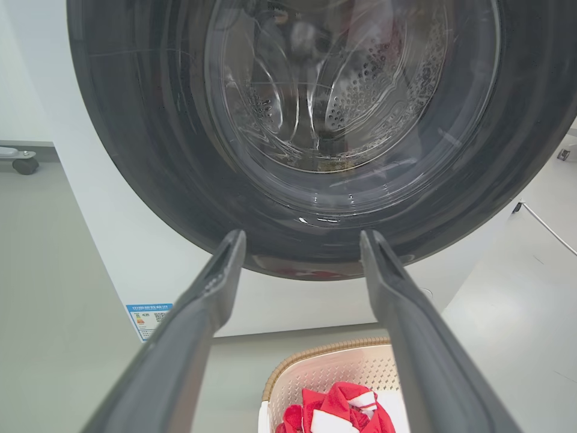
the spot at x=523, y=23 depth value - 27.0 centimetres
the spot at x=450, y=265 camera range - 52.7 centimetres
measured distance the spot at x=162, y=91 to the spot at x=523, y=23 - 35.0 centimetres
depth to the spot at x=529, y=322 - 73.4 centimetres
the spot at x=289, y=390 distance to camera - 42.9 centimetres
